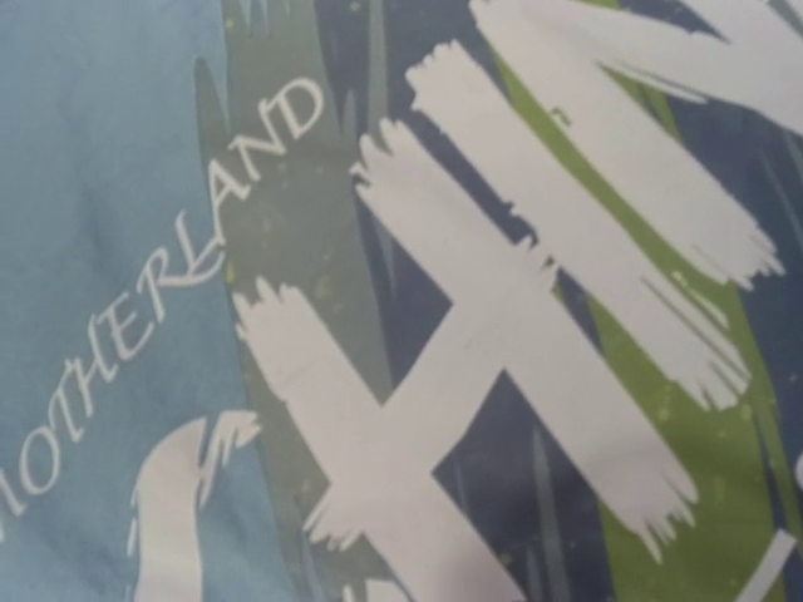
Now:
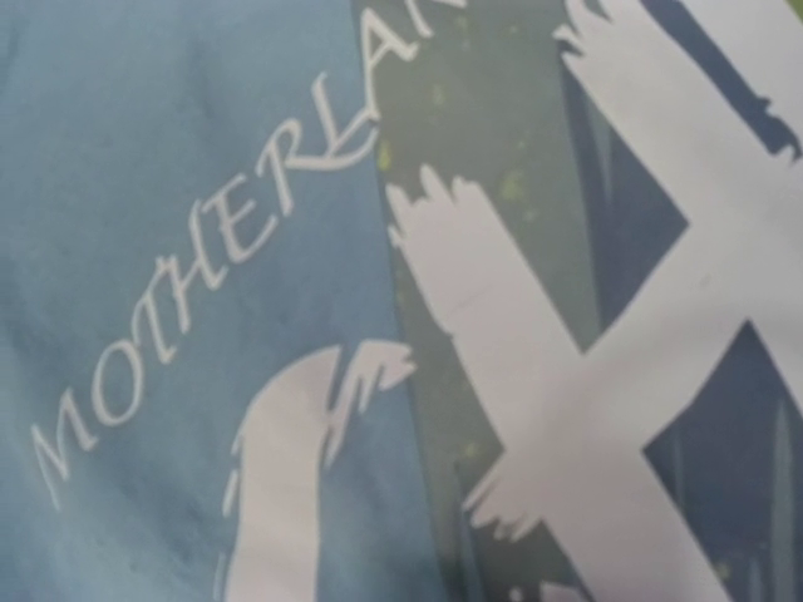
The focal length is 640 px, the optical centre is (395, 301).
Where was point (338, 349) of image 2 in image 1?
[204, 419]
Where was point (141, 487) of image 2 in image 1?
[62, 540]
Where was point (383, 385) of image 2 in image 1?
[238, 444]
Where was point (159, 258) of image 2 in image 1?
[67, 361]
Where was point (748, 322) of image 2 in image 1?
[504, 371]
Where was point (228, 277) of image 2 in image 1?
[120, 372]
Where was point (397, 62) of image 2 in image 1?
[235, 200]
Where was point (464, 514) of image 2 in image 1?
[305, 534]
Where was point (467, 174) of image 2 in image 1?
[290, 281]
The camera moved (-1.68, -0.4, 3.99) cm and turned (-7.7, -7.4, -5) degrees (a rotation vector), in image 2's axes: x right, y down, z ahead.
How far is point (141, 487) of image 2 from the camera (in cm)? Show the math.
Same point in image 1: (62, 540)
Lens distortion: too large to triangulate
Depth by eye ~ 11.8 cm
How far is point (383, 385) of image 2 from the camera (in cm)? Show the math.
Same point in image 1: (238, 444)
Lens distortion: small
Corrected for the turn = (238, 444) rotated by (7.7, 7.4, 5) degrees = (318, 344)
Parallax in x = 318 - 383 = -65 px
Pixels from centre = 318 - 395 = -77 px
Depth = (focal length * move right - pixels from centre * move ahead) / parallax = (640 * (-1.68) - (-77) * 3.99) / (-65) = (-1075.2 - (-307.23)) / (-65) = -767.97 / (-65) = 11.8 cm
